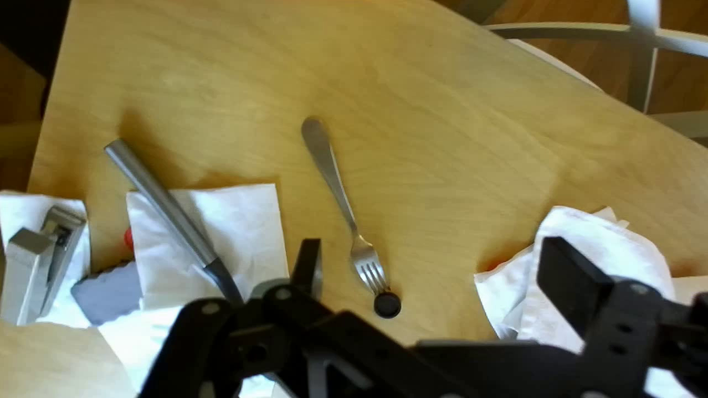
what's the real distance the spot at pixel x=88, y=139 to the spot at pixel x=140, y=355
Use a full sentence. The estimated distance from the spot at pixel x=140, y=355 to the spot at pixel x=88, y=139 is 0.256 metres.
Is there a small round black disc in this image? Yes.
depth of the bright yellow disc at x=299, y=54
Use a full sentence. No bright yellow disc in view, so I can't say.
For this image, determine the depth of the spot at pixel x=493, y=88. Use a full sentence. Looking through the camera, the spot at pixel x=493, y=88 is about 0.387 metres away.
